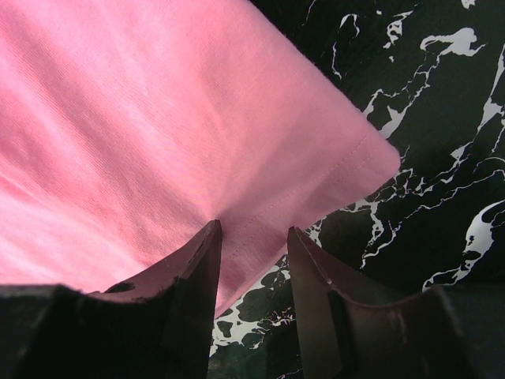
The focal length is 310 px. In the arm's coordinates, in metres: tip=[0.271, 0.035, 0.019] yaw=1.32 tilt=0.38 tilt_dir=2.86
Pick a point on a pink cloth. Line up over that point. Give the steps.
Pink cloth: at (160, 118)
Where the gripper would land: (251, 231)
Error right in the image ≈ -0.036 m
Error up in the image ≈ 0.056 m
Image right, in the arm's axes = (cos(yaw), sin(yaw)) = (cos(1.32), sin(1.32)) = (0.248, 0.969)
Image up, in the arm's axes = (-sin(yaw), cos(yaw)) = (-0.969, 0.248)
Move = error right * image right + error up * image up = -0.036 * (0.248, 0.969) + 0.056 * (-0.969, 0.248) = (-0.063, -0.021) m
Target = tip + move = (0.271, 0.035) + (-0.063, -0.021) = (0.208, 0.014) m
Distance to move = sqrt((-0.063)^2 + (-0.021)^2) = 0.066 m
Lined up to begin with (within 0.02 m)? 0.066 >= 0.02, so no
